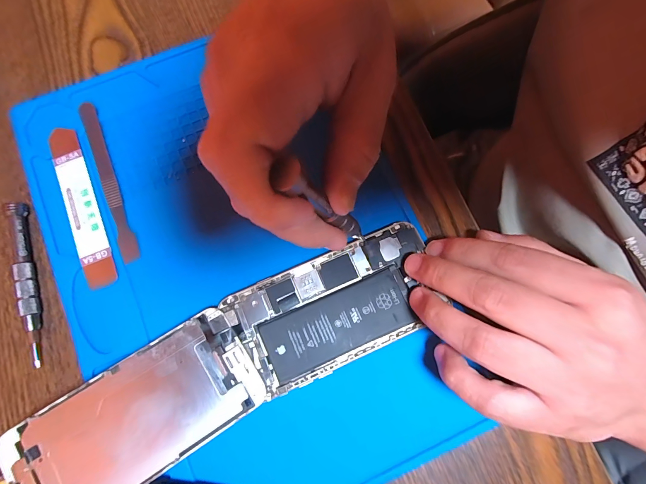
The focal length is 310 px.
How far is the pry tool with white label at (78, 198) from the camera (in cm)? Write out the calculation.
Edges: (59, 127), (103, 287)
Physical span across the line of sight: about 11.0 cm
Apparent span = sqrt((103 - 59)^2 + (287 - 127)^2) = 166 px
Distance = focal length * physical span / apparent span = 310 * 11.0 / 166 = 20.5 cm
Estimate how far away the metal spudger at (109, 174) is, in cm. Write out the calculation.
Edges: (86, 102), (133, 262)
Physical span across the line of sight: about 11.4 cm
Apparent span = sqrt((133 - 86)^2 + (262 - 102)^2) = 167 px
Distance = focal length * physical span / apparent span = 310 * 11.4 / 167 = 21.2 cm
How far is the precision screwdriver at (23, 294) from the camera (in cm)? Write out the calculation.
Edges: (16, 202), (37, 368)
Physical span across the line of sight: about 10.6 cm
Apparent span = sqrt((37 - 16)^2 + (368 - 202)^2) = 167 px
Distance = focal length * physical span / apparent span = 310 * 10.6 / 167 = 19.7 cm
